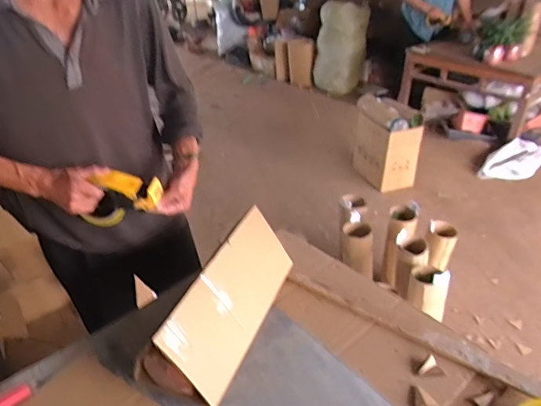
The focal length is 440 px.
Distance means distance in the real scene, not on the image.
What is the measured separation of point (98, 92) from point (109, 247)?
0.387m

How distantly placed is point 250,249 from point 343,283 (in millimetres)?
257

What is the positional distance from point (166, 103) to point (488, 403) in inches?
36.89

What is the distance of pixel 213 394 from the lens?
0.832 m

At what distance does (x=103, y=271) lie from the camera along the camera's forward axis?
46.54 inches

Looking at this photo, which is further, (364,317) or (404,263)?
(404,263)

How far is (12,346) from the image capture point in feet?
5.767

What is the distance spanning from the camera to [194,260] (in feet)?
4.353

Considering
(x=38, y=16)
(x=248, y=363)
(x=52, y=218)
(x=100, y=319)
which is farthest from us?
(x=100, y=319)

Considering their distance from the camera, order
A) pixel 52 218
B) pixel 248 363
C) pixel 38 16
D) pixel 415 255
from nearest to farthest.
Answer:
pixel 38 16 → pixel 248 363 → pixel 52 218 → pixel 415 255

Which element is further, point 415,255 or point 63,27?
point 415,255

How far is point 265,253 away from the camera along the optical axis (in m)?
1.055

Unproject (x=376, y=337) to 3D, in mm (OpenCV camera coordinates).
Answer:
(230, 292, 952)

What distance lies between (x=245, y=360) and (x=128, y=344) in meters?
0.293

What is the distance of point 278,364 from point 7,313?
1356 mm

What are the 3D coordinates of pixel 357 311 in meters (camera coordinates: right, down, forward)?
(0.201, 0.252, 1.020)

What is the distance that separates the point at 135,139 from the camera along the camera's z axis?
3.382 ft

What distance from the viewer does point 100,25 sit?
86.9cm

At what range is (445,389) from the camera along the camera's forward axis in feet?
2.730

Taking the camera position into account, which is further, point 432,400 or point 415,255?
point 415,255

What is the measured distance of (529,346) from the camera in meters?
1.793

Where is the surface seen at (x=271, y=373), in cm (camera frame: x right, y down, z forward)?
(0.2, 34.9, 89.9)

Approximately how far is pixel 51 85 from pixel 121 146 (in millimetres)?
198
